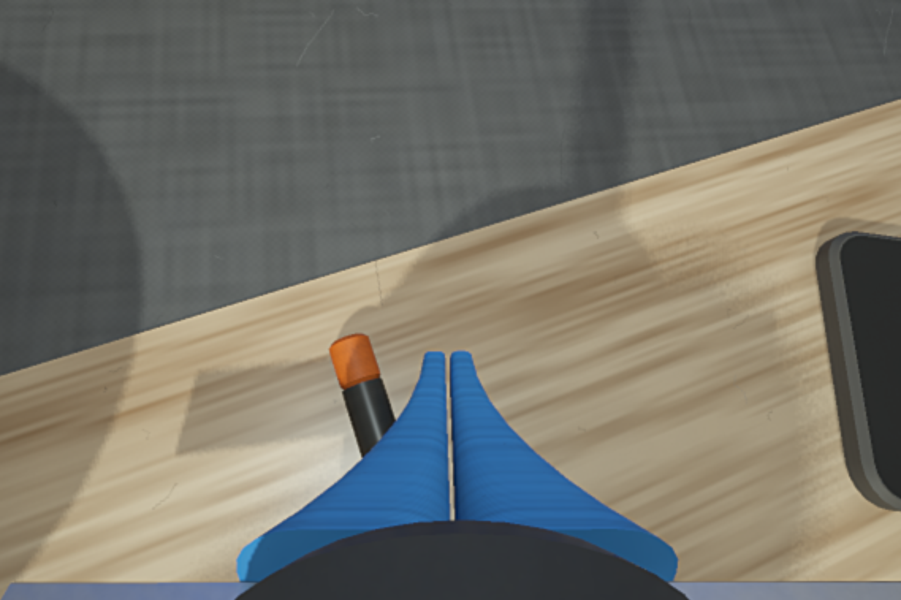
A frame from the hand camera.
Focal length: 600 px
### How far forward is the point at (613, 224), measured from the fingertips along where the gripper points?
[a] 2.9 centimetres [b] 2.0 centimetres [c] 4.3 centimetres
c

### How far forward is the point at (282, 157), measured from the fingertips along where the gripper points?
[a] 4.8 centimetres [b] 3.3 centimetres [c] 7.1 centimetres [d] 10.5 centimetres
a

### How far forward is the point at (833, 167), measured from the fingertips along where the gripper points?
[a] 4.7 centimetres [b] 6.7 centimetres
b

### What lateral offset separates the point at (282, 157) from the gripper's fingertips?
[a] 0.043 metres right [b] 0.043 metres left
b

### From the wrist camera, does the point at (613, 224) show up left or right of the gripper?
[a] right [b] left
a

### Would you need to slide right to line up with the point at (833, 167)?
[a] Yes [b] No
a

